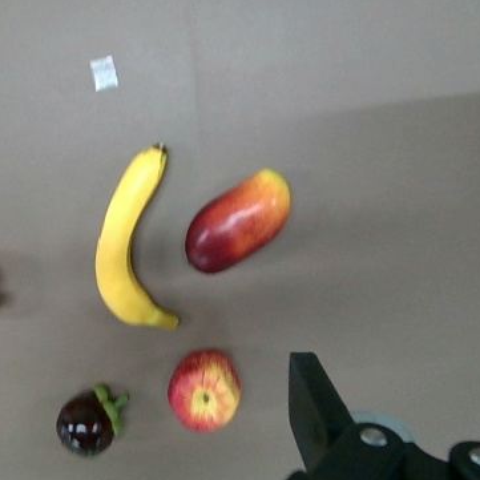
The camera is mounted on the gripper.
If this photo is mirrored horizontally, which side of the apple will the small pale tag at pixel (101, 73) be on, left or right?
(A) right
(B) left
(A)
If someone viewed this photo upside down, would the apple look higher than the small pale tag at pixel (101, 73) to them?
(A) yes
(B) no
(A)
Suppose the image is mirrored top-to-bottom; is the apple then positioned higher in it than the small pale tag at pixel (101, 73)?
(A) no
(B) yes
(B)
Slicing the image top to bottom at a point between the apple and the small pale tag at pixel (101, 73), would the apple be in the left or right half?
(A) left
(B) right
(B)
